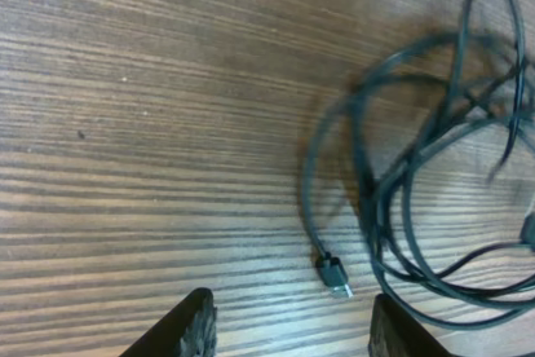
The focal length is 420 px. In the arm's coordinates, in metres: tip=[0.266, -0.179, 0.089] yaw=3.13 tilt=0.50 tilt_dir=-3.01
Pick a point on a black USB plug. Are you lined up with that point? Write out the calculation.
Black USB plug: pixel (330, 267)
Spot straight below the gripper: (180, 159)
Offset right in the image ≈ 0.078 m
Offset up in the image ≈ -0.080 m
Image right, in the arm's axes = (cos(yaw), sin(yaw)) = (cos(3.13), sin(3.13)) = (-1.000, 0.012)
Image up, in the arm's axes = (-sin(yaw), cos(yaw)) = (-0.012, -1.000)
Move = offset right × image right + offset up × image up = 0.078 × (-1.000, 0.012) + (-0.080) × (-0.012, -1.000) = (-0.077, 0.081) m
Target = tip + move = (0.266, -0.179) + (-0.077, 0.081) = (0.189, -0.098) m
Length of the move = √((-0.077)² + 0.081²) = 0.112 m
Lined up (within 0.02 m)? 0.112 ≥ 0.02, so no
